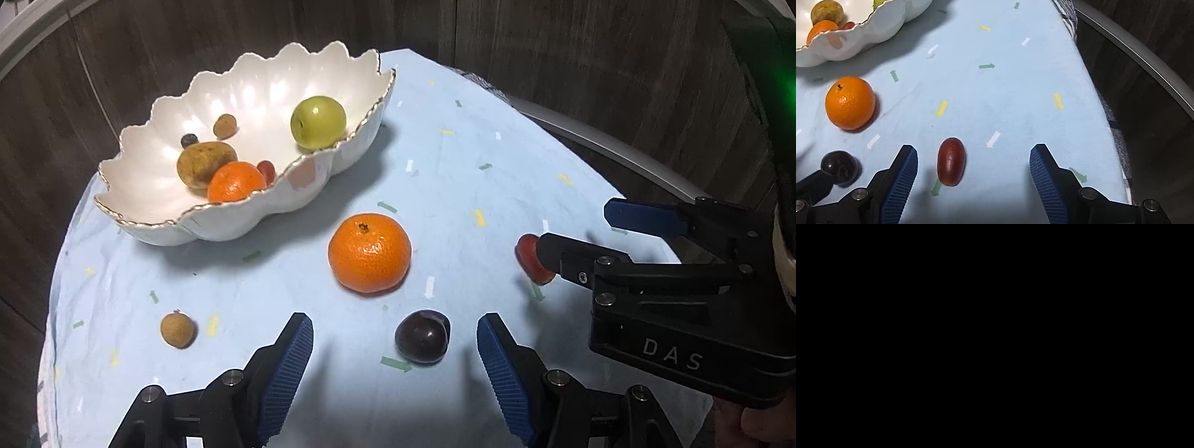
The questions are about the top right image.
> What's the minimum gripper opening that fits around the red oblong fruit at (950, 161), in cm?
Approximately 1.9 cm
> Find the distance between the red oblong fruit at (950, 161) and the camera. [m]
Approximately 0.141 m
